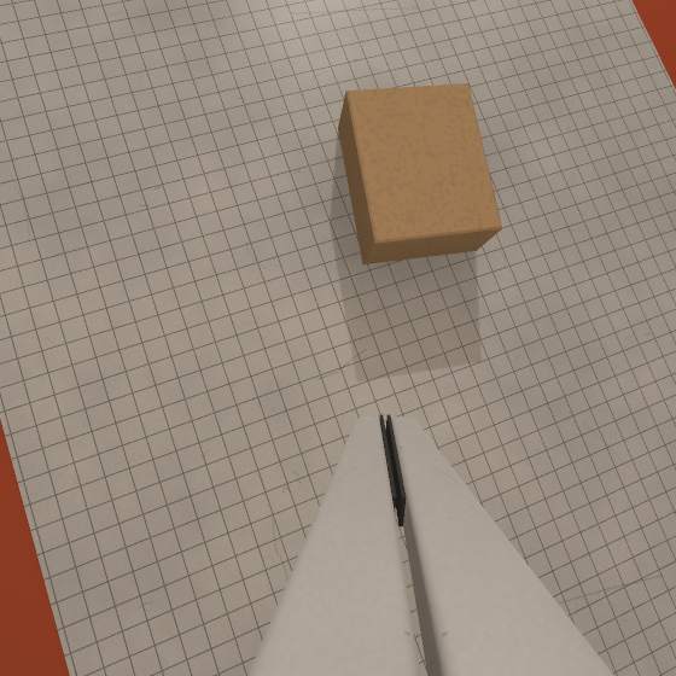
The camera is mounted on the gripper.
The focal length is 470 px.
What is the true 3D distance from the box at pixel x=417, y=172 to the spot at x=31, y=347?
16.0 centimeters
What's the depth to the box at pixel x=417, y=172?
18.3 centimeters
Distance from camera to the spot at x=209, y=165: does it exceed 50 centimeters? Yes or no?
no
checking depth order, the spot at x=202, y=11 or the spot at x=31, y=347 nearer the camera?
the spot at x=31, y=347
Give me the depth of the spot at x=63, y=137.
19.3 centimeters
Which would the camera see as farther away: the spot at x=60, y=337 or the spot at x=600, y=41?
the spot at x=600, y=41
Under 40 centimeters from the camera, the spot at x=378, y=94? Yes or no?
yes
